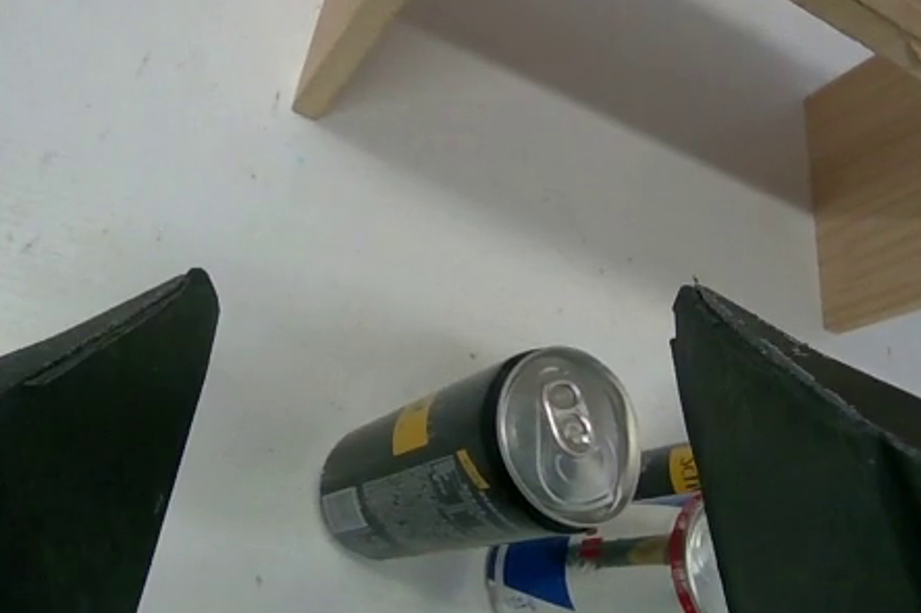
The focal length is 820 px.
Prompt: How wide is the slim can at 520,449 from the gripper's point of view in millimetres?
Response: 52 mm

